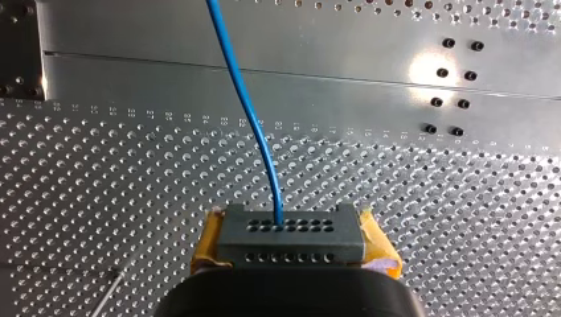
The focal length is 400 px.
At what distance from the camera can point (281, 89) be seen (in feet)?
1.396

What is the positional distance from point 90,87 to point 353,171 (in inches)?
11.82

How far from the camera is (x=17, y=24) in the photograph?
1.315ft

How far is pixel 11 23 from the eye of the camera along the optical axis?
40.0 centimetres

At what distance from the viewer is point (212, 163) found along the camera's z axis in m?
0.451

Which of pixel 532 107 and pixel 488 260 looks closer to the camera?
pixel 532 107

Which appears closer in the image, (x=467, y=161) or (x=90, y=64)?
(x=90, y=64)

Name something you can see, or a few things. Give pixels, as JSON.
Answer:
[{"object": "grey connector", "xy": [291, 239]}]

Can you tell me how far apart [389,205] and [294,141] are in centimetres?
13.7

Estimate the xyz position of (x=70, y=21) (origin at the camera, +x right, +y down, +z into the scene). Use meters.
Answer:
(-0.214, -0.150, 0.404)

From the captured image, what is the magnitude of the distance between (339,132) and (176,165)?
18.8 cm

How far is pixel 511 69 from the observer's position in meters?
0.421

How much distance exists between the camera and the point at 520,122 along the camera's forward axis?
438 millimetres

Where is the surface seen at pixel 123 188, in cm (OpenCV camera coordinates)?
(-18.2, 2.1, 46.0)

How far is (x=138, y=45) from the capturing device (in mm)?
412

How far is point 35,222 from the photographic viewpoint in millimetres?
473

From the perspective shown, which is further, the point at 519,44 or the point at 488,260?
the point at 488,260

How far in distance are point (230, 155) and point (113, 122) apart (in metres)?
0.132
